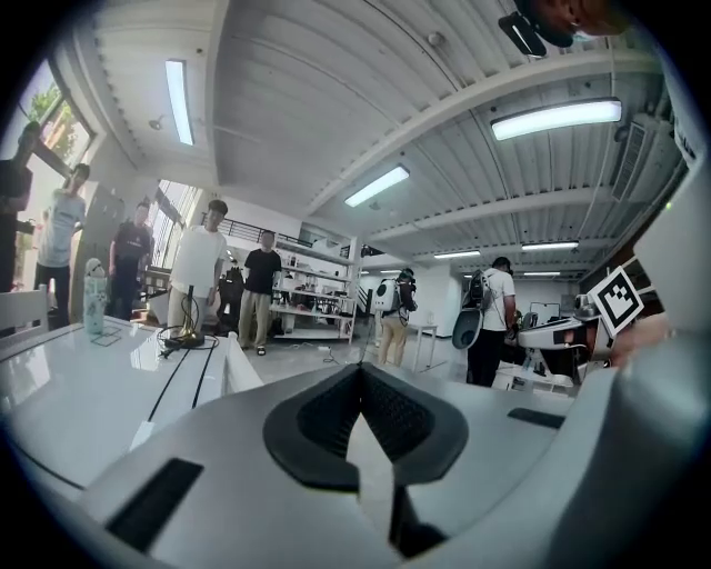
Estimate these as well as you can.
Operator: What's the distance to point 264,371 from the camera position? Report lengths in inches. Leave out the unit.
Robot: 68.7
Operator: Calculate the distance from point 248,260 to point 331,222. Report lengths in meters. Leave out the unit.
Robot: 2.333
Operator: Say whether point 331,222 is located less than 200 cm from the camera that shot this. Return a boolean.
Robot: False
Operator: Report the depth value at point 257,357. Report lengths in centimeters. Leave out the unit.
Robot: 206.3
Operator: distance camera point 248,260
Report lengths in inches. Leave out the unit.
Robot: 88.0
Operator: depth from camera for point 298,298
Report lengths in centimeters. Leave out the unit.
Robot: 375.7
